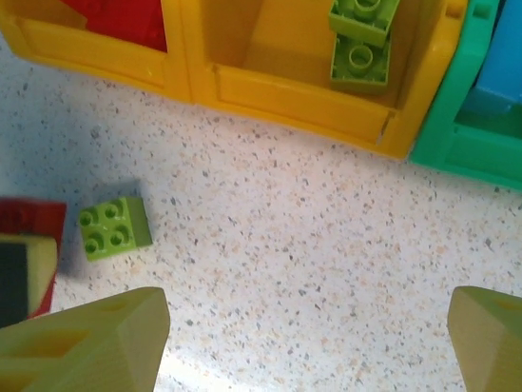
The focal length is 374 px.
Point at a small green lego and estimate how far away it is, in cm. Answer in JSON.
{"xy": [113, 225], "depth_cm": 21.6}
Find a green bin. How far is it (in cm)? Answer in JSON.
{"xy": [500, 159], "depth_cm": 17.6}
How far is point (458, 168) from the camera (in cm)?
18.4
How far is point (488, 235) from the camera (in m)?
0.212
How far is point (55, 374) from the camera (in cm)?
5.6
